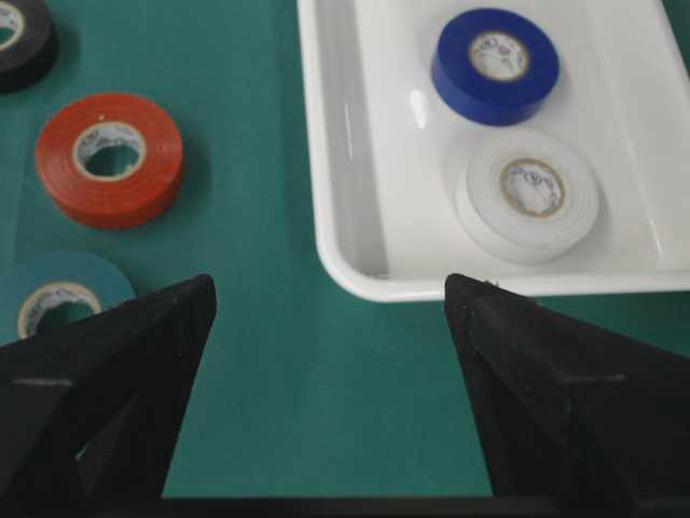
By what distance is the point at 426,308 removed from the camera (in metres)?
0.367

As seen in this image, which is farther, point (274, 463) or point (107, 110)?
point (107, 110)

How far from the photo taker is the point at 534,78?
1.352 ft

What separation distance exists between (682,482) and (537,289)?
0.869ft

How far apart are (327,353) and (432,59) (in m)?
0.193

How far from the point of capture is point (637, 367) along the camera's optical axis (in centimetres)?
9.3

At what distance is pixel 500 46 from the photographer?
42.2 centimetres

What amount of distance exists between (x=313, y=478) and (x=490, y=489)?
0.276ft

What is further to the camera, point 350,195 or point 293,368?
point 350,195

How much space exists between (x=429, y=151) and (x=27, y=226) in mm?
222

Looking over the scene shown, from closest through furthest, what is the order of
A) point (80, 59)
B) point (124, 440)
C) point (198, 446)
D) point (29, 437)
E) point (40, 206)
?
point (29, 437)
point (124, 440)
point (198, 446)
point (40, 206)
point (80, 59)

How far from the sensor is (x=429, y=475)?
1.089ft

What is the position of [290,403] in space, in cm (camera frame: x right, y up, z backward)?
(-2.4, -6.4, -33.8)

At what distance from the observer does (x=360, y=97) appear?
415 mm

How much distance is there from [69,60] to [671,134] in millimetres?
349

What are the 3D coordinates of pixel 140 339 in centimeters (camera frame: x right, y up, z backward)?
(-3.2, -1.1, -11.2)

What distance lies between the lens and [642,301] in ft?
1.263

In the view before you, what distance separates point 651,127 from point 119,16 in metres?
0.324

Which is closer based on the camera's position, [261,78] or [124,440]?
[124,440]

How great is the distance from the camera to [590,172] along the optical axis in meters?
0.393

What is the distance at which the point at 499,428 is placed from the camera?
123mm

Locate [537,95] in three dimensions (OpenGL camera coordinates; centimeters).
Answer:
(11.5, 10.1, -40.7)

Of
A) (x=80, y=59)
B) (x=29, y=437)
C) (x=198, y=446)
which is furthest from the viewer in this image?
(x=80, y=59)
